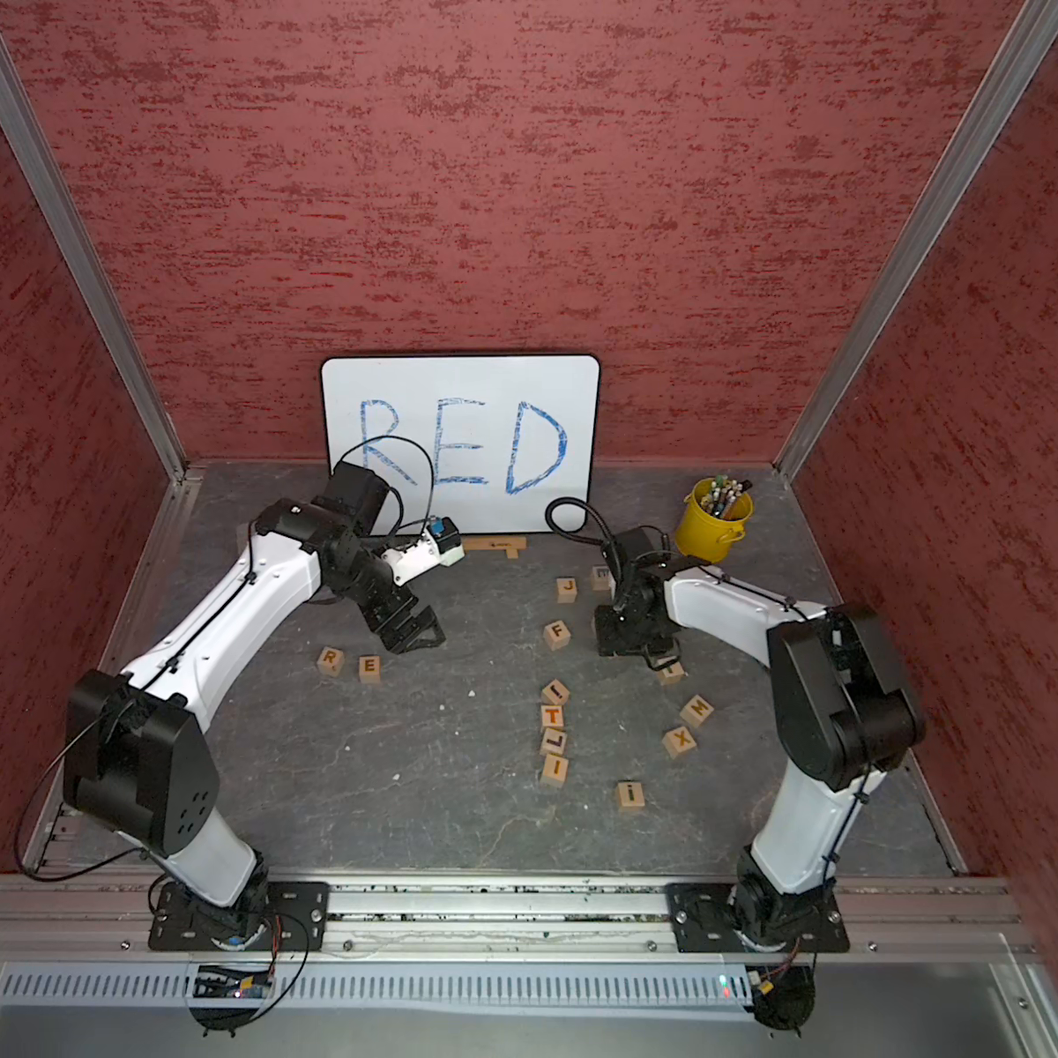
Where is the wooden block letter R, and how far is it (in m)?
(330, 661), 0.941 m
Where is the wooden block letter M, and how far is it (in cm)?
(697, 709), 89.8 cm
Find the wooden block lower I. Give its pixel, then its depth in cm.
(556, 766), 84.4 cm
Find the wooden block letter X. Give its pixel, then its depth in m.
(676, 742), 0.870 m
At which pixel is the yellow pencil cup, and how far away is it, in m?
(716, 512), 0.996 m
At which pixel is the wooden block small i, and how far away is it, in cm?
(630, 794), 82.3 cm
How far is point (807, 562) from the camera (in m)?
1.10
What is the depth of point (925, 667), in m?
0.91
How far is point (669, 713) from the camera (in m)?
0.92
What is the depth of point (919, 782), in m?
0.91
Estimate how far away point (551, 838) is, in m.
0.82
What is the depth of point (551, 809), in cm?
83.7
